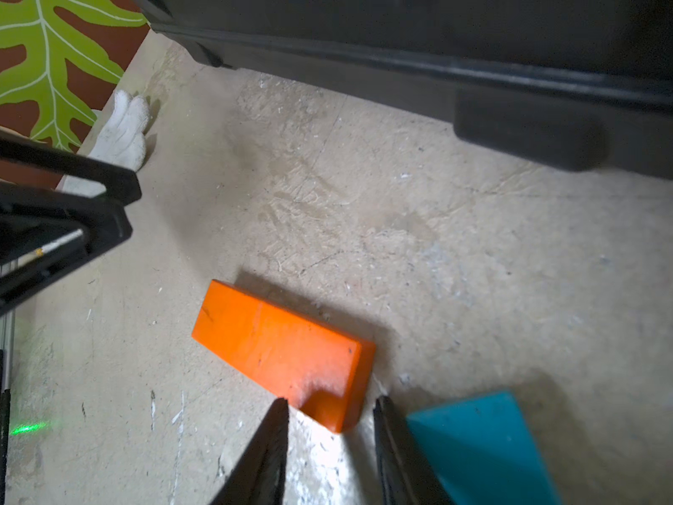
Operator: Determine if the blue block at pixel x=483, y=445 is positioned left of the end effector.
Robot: No
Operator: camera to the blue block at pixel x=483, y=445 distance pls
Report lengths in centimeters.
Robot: 7.1 cm
